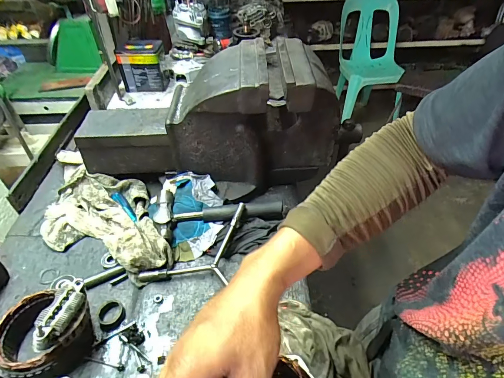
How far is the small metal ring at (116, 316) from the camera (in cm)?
50.6
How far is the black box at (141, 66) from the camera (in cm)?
98.0
